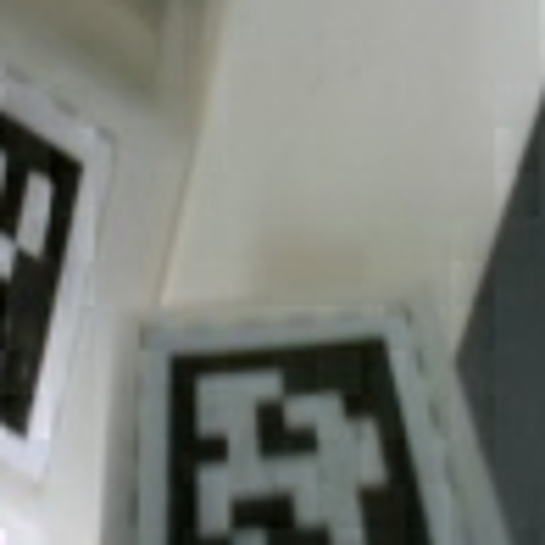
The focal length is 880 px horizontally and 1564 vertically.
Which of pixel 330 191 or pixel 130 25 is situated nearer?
pixel 330 191

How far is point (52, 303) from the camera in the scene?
93 mm

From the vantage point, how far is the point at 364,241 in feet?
0.302

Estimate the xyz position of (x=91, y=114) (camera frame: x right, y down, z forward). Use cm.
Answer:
(-1.8, -0.9, 8.9)

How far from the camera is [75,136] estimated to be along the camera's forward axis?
0.292ft

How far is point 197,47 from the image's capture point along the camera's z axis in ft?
0.317

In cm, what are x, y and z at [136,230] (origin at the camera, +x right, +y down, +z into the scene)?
(-1.4, -0.2, 9.2)

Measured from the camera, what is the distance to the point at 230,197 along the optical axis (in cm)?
9.0

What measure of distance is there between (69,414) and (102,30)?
0.092 m

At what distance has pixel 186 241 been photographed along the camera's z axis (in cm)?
9.2

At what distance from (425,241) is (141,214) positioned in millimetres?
30

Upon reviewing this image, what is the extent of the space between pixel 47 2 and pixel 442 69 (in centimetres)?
11.1

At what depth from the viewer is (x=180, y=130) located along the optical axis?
3.56 inches

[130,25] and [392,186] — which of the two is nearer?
[392,186]

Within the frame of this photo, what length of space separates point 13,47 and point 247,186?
0.082 feet

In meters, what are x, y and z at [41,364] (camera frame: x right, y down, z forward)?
(-0.025, 0.006, 0.095)

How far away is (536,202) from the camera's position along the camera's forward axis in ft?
0.666

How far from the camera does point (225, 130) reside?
88 mm

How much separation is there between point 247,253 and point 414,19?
0.022 metres

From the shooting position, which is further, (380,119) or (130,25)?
(130,25)
